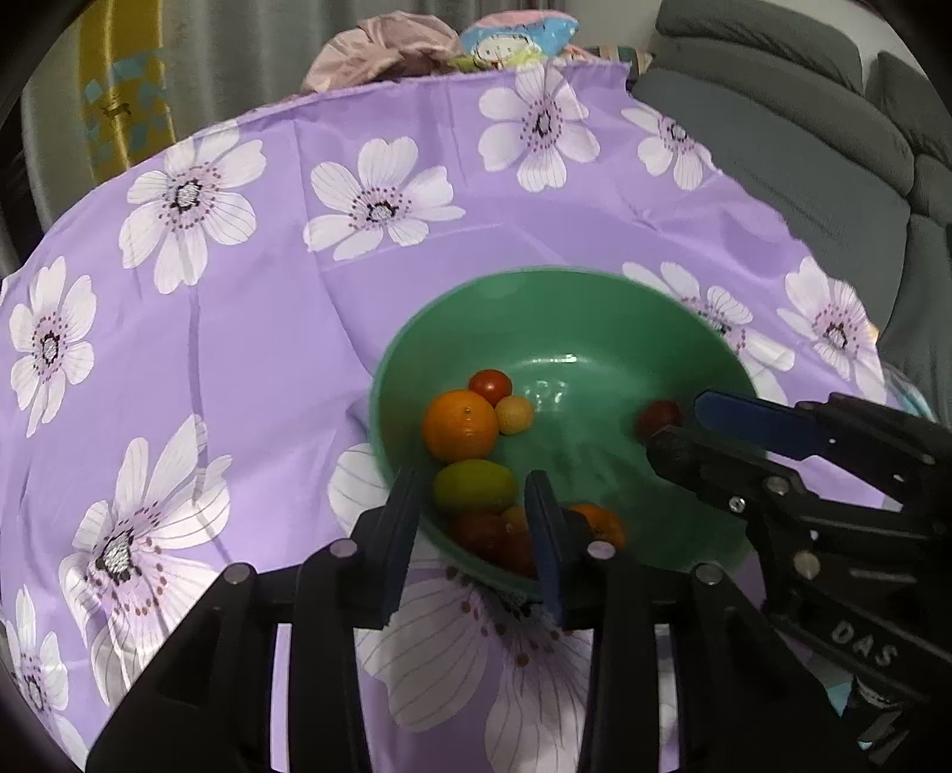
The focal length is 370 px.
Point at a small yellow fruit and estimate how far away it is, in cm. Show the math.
Location: (514, 414)
Endpoints: (511, 395), (519, 433)
Size in the image = √((519 - 511)² + (433 - 395)²) = 39 px
Real size ≈ 2.5 cm
Depth = focal length × real size / size in the image = 370 × 2.5 / 39 = 23.7 cm
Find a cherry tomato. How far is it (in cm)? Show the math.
Location: (489, 387)
Endpoints: (475, 373), (507, 396)
Size in the image = √((507 - 475)² + (396 - 373)²) = 39 px
Real size ≈ 2.6 cm
Depth = focal length × real size / size in the image = 370 × 2.6 / 39 = 24.7 cm
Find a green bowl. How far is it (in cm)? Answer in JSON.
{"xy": [535, 279], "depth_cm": 23.6}
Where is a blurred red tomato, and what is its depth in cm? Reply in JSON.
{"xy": [657, 416], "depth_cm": 22.0}
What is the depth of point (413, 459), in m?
0.187
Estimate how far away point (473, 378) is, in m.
0.243
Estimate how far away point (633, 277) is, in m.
0.385
